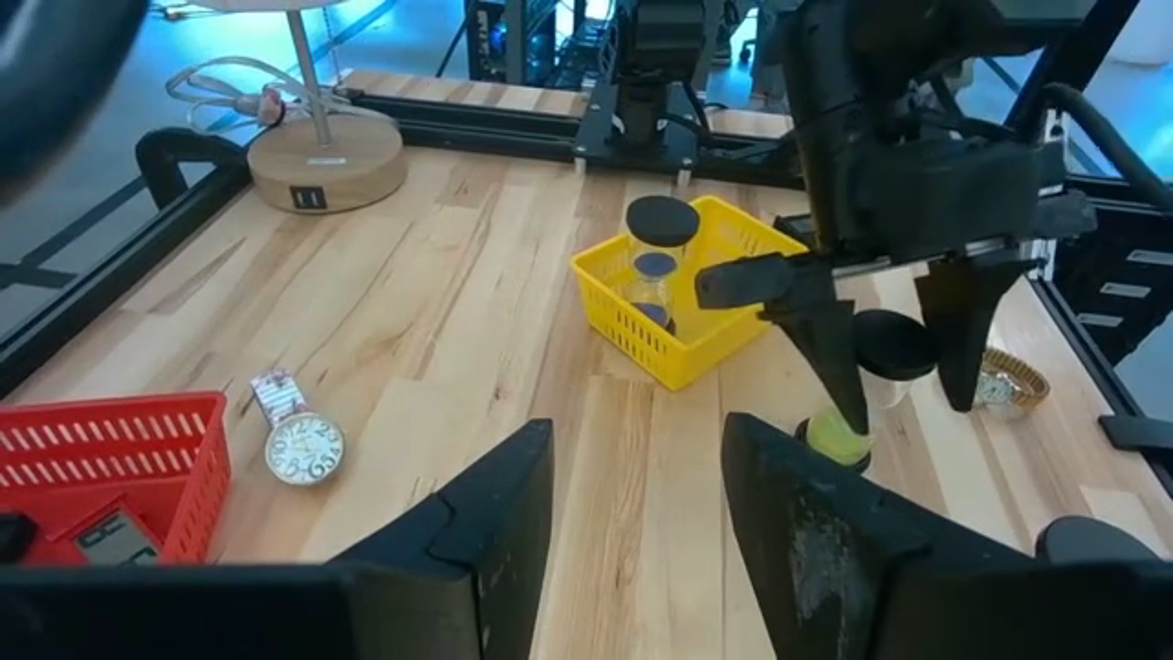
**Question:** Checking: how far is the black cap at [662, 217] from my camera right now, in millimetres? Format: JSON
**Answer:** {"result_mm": 370}

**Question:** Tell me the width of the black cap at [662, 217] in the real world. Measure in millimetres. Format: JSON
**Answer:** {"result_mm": 45}

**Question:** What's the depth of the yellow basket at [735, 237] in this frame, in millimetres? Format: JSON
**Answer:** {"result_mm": 468}

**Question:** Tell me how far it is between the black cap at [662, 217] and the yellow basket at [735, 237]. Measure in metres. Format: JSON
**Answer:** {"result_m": 0.12}

